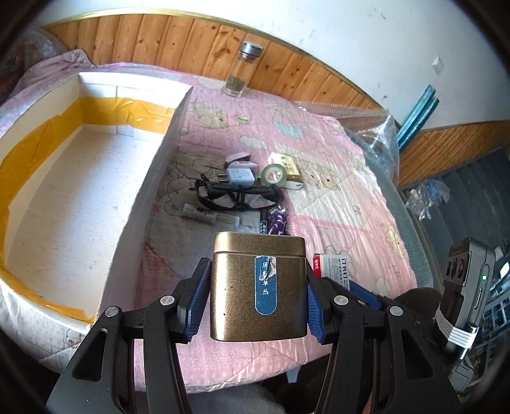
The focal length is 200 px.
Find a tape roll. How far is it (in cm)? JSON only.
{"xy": [273, 173], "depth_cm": 33.8}
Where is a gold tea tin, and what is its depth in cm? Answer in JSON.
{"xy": [258, 286], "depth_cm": 9.1}
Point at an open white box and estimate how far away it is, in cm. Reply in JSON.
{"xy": [95, 178], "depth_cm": 21.8}
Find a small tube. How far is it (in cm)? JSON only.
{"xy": [200, 215], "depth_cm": 25.6}
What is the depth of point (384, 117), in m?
0.706
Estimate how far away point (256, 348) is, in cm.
19.5
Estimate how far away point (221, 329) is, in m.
0.082
